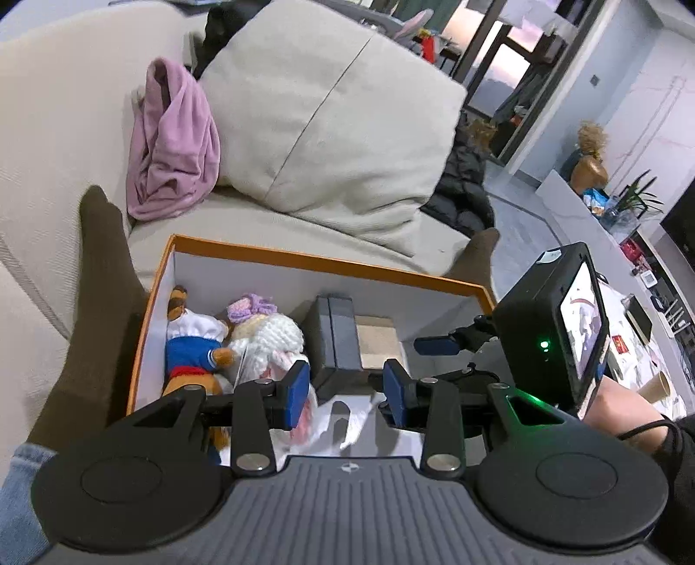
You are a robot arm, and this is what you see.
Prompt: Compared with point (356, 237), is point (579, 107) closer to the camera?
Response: no

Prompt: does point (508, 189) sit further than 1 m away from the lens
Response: yes

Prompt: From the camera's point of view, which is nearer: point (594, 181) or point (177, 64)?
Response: point (177, 64)

